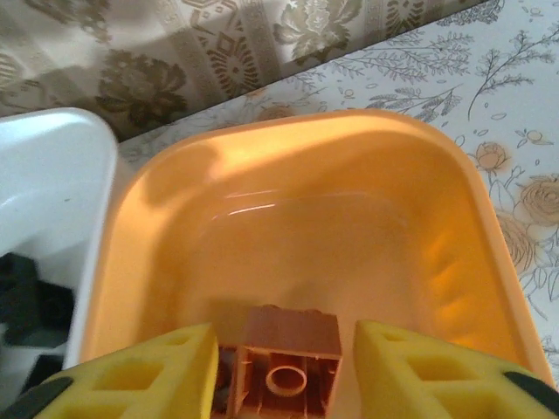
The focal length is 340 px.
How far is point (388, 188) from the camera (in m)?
0.186
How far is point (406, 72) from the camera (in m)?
0.244
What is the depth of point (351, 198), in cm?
20.1
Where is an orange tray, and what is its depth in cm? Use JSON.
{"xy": [352, 214], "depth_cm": 20.0}
